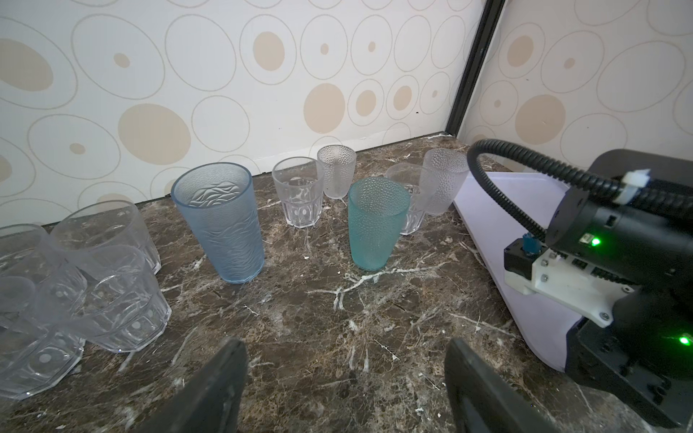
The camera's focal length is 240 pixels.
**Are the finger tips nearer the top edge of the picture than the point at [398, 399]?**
Yes.

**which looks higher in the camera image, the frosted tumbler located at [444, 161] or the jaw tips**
The frosted tumbler located at [444, 161].

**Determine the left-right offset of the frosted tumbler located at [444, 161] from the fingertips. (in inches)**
7.3 inches to the right.

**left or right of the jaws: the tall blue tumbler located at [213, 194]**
Left.

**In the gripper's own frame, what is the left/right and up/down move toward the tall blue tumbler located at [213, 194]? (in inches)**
6.5 inches to the left, 1.1 inches down.

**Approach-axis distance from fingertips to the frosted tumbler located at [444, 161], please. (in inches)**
14.5 inches.

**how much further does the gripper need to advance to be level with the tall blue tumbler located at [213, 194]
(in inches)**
9.1 inches.

